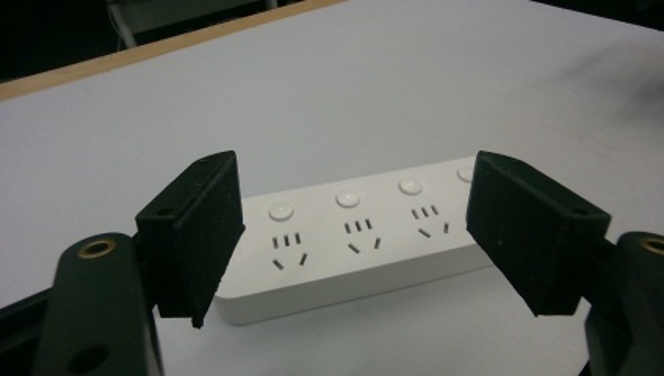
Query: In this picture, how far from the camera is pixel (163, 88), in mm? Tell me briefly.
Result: About 382 mm.
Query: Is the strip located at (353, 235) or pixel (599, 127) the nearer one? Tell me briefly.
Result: Going with the strip located at (353, 235).
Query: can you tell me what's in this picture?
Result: a white power strip with a row of round buttons and sockets lies on a white table, with two dark gripper fingers in front of it.
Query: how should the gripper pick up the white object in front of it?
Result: grip it across its narrower width
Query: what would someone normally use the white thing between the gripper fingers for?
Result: it's a power strip, used to plug in several electrical devices at once.
